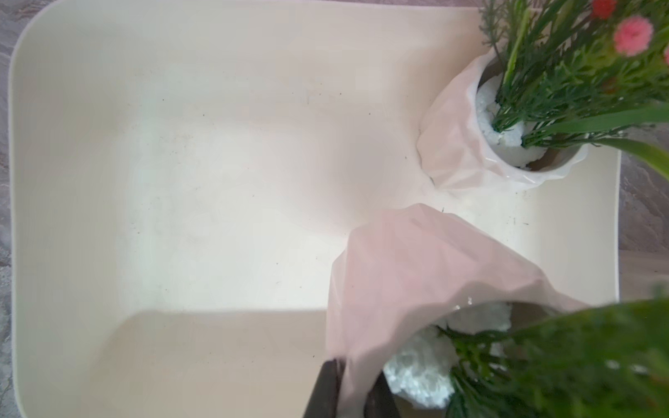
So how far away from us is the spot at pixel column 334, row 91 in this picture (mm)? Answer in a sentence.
The spot at pixel column 334, row 91 lies at roughly 241 mm from the camera.
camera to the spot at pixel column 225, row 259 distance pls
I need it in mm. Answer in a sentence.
The depth of the spot at pixel column 225, row 259 is 240 mm.
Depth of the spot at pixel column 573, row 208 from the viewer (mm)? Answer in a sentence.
As far as I can tell, the spot at pixel column 573, row 208 is 195 mm from the camera.
